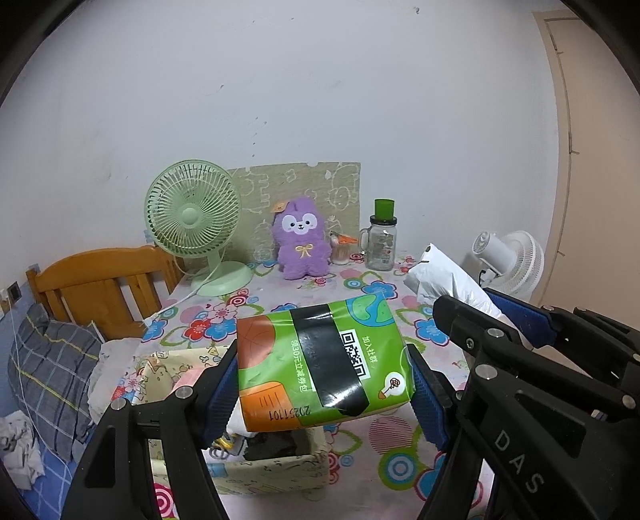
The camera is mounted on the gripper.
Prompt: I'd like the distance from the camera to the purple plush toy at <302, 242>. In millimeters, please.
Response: 609

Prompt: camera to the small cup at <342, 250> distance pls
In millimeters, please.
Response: 678

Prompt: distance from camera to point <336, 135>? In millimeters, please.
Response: 609

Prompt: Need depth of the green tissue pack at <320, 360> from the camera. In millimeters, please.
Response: 98

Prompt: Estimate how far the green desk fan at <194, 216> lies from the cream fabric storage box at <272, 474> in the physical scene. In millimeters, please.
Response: 450

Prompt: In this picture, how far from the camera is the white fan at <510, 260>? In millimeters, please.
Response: 662

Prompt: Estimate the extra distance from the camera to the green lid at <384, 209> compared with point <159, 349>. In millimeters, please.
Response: 203

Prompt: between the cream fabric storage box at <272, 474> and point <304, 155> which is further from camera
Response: point <304, 155>

